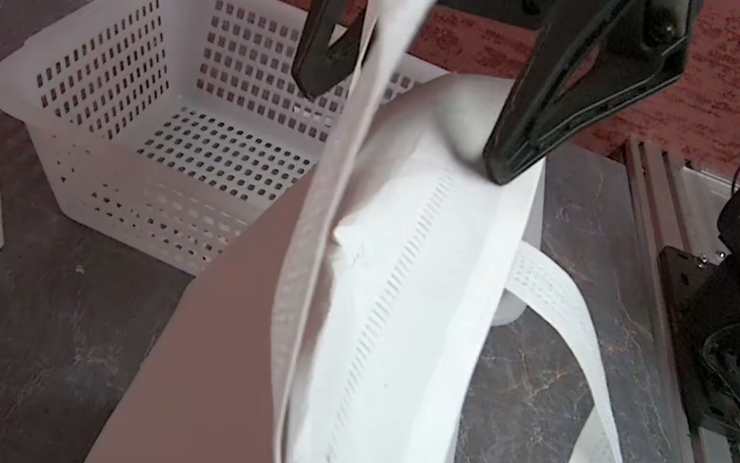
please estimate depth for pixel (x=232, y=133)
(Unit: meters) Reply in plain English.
Pixel (x=232, y=133) lies at roughly 0.568 m from the camera.

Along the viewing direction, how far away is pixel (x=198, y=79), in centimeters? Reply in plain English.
The depth of pixel (x=198, y=79) is 57.2 cm.

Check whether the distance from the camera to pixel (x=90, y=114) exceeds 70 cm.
No.

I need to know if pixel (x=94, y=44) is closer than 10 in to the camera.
No.

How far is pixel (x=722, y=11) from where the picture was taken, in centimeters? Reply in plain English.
The distance between the lens and pixel (x=722, y=11) is 73.5 cm.

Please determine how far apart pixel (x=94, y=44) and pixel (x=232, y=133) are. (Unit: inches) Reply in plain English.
Measured in 3D, the distance from pixel (x=94, y=44) to pixel (x=232, y=133) is 5.7 in.

